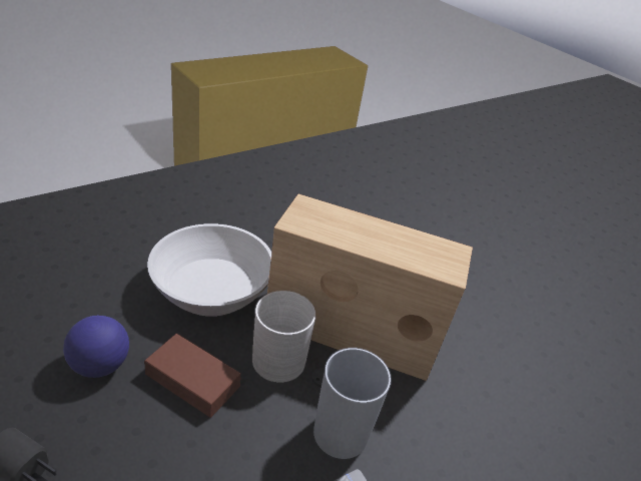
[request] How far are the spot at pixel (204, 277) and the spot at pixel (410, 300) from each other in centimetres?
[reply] Roughly 24.9 centimeters
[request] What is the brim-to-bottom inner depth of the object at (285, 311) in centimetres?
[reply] Roughly 6.3 centimeters
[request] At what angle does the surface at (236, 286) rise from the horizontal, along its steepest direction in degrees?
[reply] Roughly 0 deg
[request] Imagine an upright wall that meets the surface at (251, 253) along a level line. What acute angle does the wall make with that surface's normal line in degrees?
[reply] Roughly 60 deg
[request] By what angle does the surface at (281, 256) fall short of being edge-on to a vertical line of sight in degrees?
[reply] Roughly 0 deg
